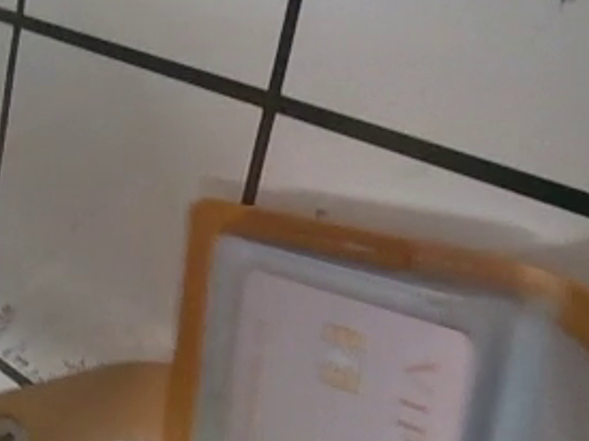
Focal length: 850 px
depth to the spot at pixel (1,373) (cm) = 25.6
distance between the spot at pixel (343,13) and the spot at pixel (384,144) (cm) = 2.8
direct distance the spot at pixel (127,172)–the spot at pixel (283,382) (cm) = 7.0
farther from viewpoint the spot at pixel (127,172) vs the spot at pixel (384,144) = spot at pixel (127,172)
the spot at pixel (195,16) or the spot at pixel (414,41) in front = spot at pixel (414,41)
